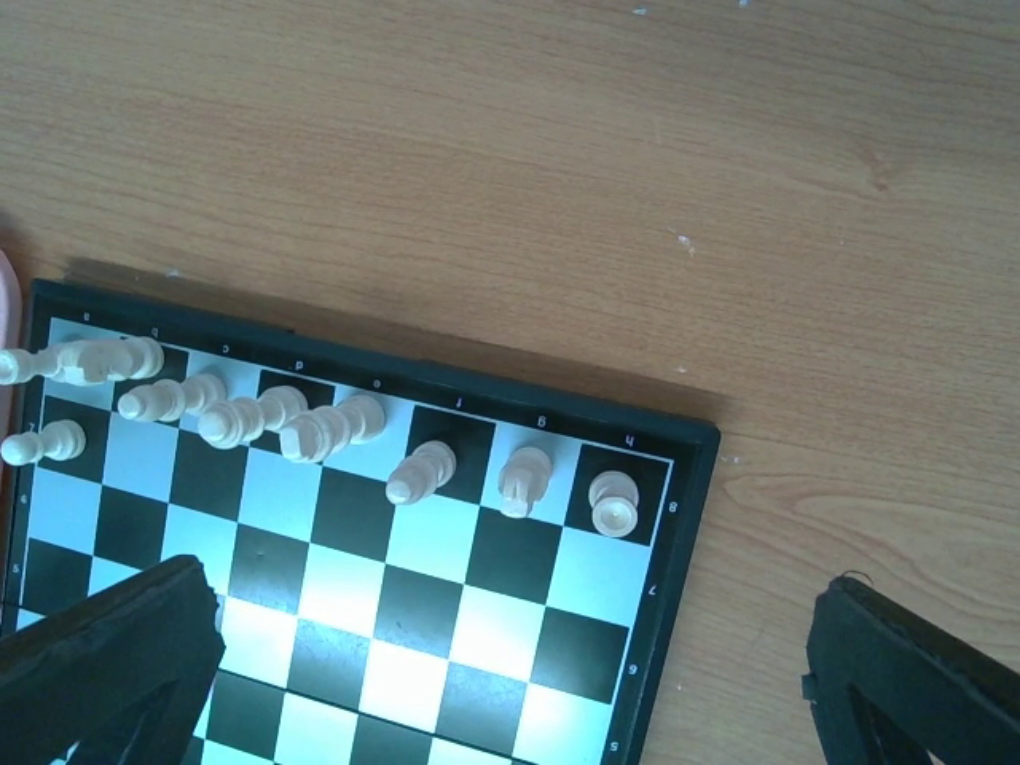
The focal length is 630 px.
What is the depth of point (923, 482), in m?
0.221
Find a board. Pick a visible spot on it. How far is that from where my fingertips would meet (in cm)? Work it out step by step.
Where the fingertips would meet: at (517, 602), depth ≈ 9.5 cm
Board: at (440, 630), depth ≈ 23.8 cm
Ahead = object depth - fingertip depth = 23.8 - 9.5 = 14.3 cm
Right of the fingertips ≈ -2.8 cm
Down from the fingertips ≈ 6.1 cm
Straight-line distance = sqrt(ahead^2 + right^2 + down^2) = sqrt(14.3^2 + (-2.8)^2 + 6.1^2) = 15.8 cm
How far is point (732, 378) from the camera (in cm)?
22.9
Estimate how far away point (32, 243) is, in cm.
27.1
